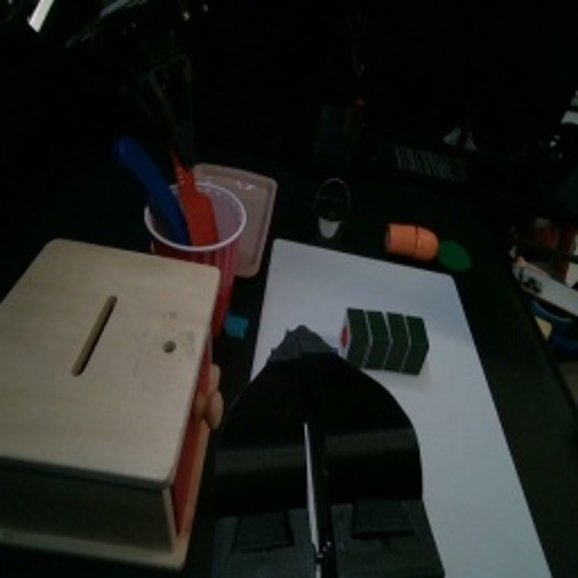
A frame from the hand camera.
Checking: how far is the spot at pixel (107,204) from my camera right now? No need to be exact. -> roughly 22 inches
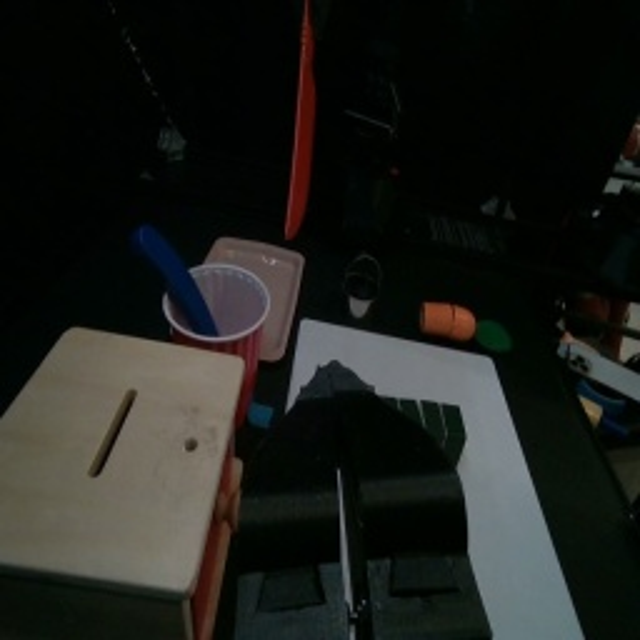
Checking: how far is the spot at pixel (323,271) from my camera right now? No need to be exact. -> roughly 26 inches
